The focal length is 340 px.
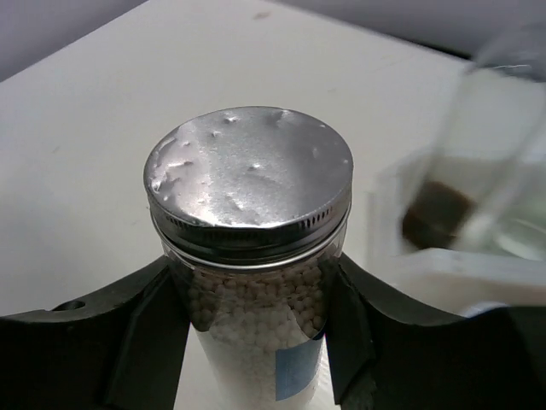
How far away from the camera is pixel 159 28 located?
0.638 meters

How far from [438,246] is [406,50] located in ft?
1.189

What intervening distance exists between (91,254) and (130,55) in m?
0.401

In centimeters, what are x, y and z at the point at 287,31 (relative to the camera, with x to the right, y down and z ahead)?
(2.6, -31.7, 58.8)

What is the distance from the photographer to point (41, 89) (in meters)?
0.563

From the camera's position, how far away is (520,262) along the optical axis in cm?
23.9

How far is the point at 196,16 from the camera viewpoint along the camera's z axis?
2.132 ft

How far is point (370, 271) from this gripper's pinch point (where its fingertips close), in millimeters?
210

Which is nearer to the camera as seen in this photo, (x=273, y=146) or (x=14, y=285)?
(x=273, y=146)

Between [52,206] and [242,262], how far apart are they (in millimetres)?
428

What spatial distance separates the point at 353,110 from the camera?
458 millimetres

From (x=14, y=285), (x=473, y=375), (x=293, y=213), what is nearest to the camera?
(x=473, y=375)

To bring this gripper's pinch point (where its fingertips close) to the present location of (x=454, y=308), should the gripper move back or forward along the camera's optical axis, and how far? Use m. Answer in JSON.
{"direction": "forward", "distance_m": 0.110}

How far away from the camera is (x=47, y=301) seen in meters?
0.342

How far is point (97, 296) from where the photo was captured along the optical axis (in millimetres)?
83

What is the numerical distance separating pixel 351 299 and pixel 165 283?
0.054m

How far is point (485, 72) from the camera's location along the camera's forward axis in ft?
1.564

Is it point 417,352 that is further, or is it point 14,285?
point 14,285

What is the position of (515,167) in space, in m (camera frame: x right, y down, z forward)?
(0.224, -0.039, 0.305)

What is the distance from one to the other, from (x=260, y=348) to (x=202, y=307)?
2.4cm

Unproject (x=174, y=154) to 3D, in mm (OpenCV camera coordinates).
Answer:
(-28, -16, 94)

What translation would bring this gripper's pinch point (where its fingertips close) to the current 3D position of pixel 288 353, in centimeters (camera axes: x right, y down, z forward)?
(1.1, 3.1, -3.8)

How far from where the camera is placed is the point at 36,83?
576mm

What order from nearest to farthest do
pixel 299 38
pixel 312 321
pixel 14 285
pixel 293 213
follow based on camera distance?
pixel 293 213
pixel 312 321
pixel 14 285
pixel 299 38

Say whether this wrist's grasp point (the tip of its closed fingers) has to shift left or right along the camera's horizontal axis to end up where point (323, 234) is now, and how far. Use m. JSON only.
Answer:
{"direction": "right", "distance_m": 0.019}

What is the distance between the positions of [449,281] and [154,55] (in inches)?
22.86

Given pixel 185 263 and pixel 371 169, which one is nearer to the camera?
pixel 185 263
